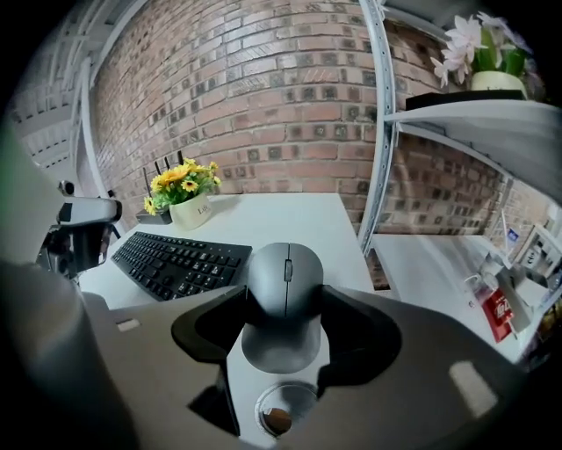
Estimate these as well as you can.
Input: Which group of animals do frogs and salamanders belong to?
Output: Frogs and salamanders belong to the amphibians.
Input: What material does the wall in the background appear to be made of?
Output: Brick
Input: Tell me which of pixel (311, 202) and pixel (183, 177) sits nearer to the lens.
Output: pixel (183, 177)
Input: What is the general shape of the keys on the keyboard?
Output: Roughly square
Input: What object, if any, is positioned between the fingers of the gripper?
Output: A grey computer mouse
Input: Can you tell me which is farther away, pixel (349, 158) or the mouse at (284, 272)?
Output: pixel (349, 158)
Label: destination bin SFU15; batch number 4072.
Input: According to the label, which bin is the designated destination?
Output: The designated destination is bin SFU15.
